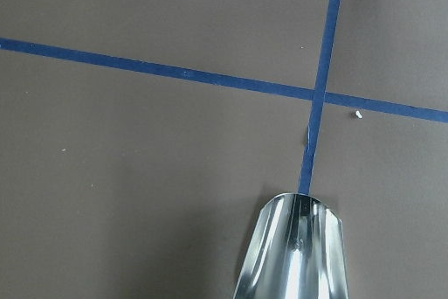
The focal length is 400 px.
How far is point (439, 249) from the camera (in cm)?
36.5
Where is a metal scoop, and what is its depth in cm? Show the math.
Location: (293, 267)
Endpoints: (247, 250), (343, 250)
Apparent size = 343 - 247 = 96 px
Actual size ≈ 8.3 cm
Distance from the camera = focal length · actual size / apparent size = 400 · 8.3 / 96 = 34.6 cm
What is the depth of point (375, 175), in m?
0.366
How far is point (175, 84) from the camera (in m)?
0.361
